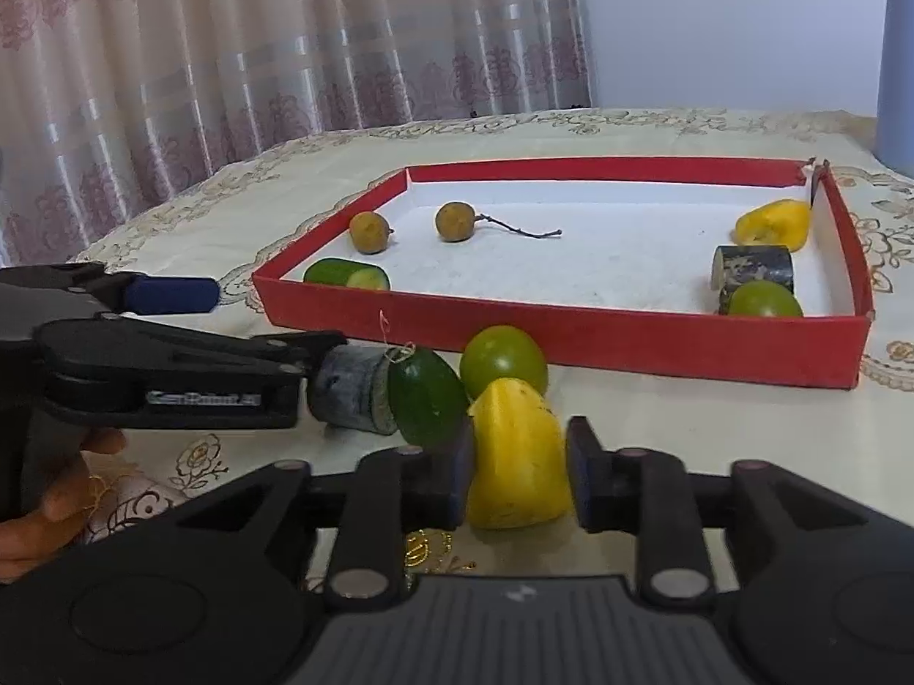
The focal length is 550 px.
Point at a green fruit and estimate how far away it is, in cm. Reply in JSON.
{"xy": [501, 350], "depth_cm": 20.7}
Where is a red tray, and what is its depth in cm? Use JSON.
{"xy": [814, 350], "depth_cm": 18.7}
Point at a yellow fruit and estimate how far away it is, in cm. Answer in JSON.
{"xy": [521, 478], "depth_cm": 12.8}
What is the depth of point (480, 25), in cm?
121.6
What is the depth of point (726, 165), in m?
0.348
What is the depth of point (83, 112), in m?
0.684
